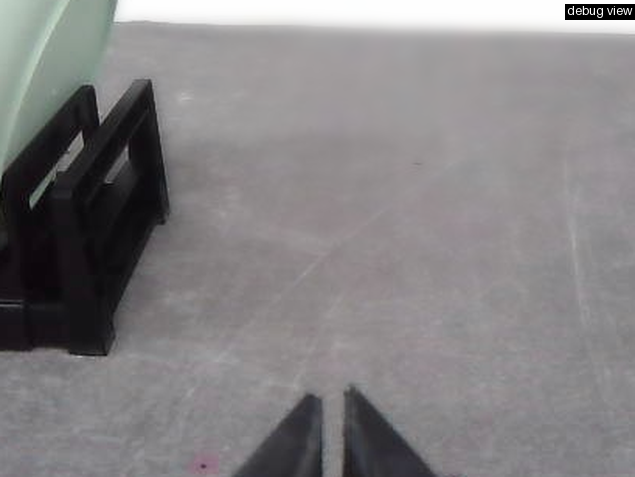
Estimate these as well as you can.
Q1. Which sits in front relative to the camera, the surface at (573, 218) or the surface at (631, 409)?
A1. surface at (631, 409)

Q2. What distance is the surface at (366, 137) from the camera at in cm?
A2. 48.6

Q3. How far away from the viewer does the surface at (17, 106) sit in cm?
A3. 24.2

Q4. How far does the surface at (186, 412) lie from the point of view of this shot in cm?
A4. 27.3

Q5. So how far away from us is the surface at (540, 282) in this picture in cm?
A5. 34.6

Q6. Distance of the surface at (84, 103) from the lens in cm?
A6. 32.5

